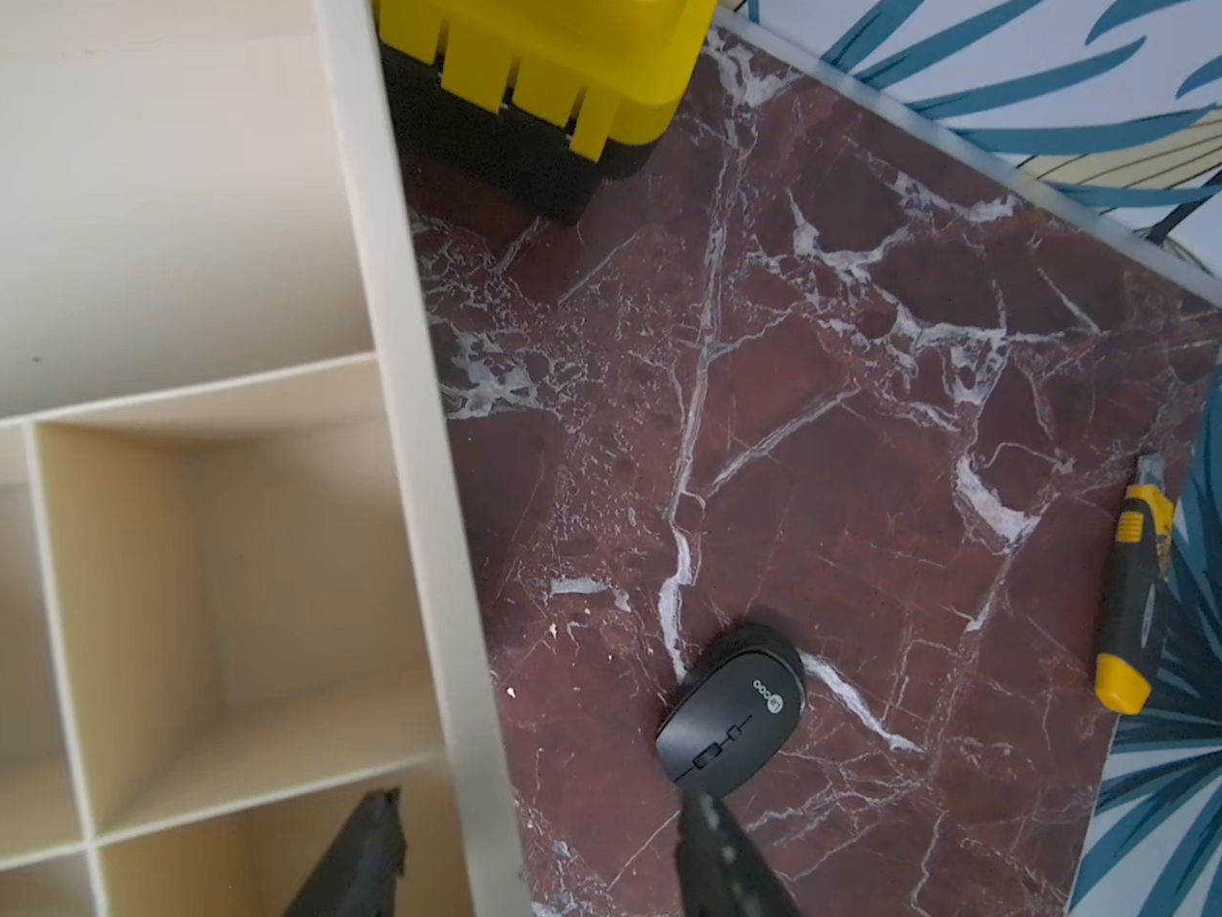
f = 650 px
est. length of the black mouse located at (730, 723): 0.098 metres
